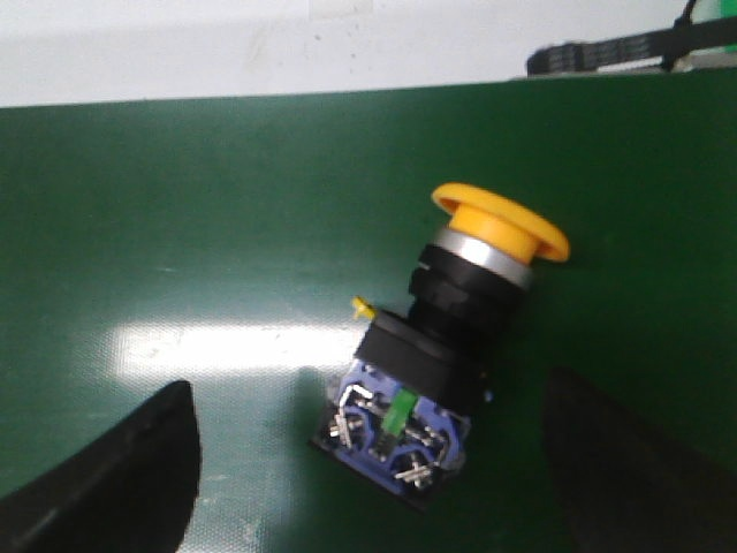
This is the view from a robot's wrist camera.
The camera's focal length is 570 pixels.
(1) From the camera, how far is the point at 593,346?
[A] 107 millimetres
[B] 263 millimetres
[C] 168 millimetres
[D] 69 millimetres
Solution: C
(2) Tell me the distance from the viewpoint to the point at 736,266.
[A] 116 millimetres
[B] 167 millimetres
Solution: B
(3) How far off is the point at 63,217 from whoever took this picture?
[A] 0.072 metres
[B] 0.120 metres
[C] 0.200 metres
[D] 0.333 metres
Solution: C
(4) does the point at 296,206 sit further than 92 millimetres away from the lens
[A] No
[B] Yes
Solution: B
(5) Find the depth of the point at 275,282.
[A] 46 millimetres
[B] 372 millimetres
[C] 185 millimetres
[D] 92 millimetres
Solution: C
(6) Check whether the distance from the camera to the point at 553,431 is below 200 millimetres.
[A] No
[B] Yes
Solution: B
